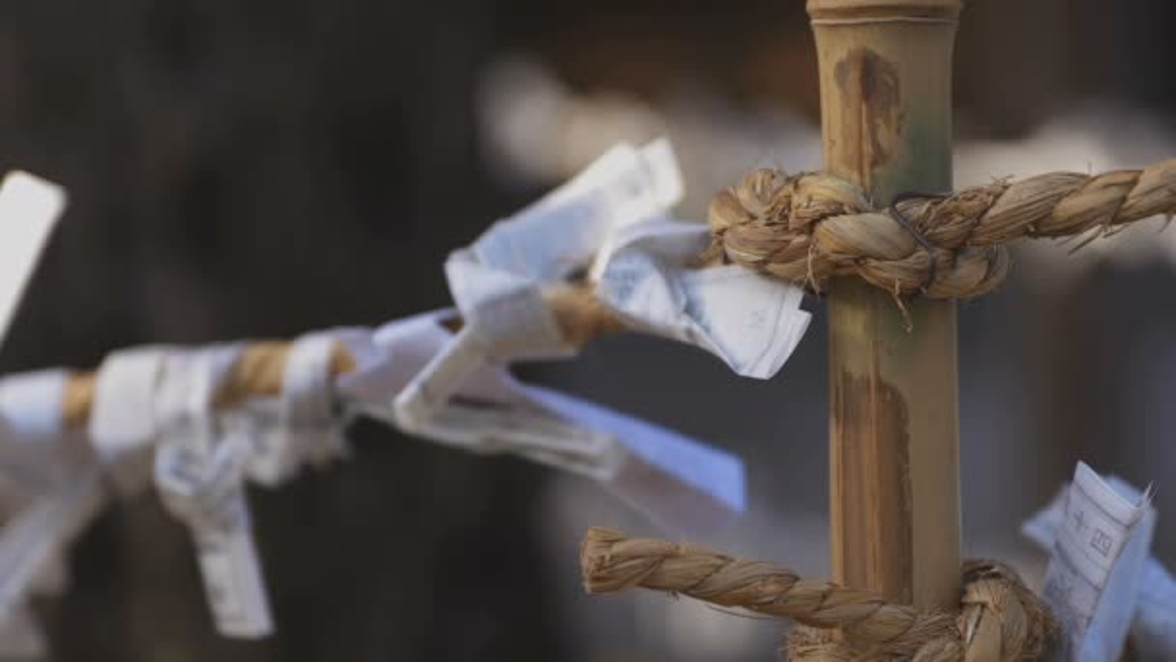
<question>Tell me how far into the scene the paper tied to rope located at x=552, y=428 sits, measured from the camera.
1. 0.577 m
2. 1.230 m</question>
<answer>1.</answer>
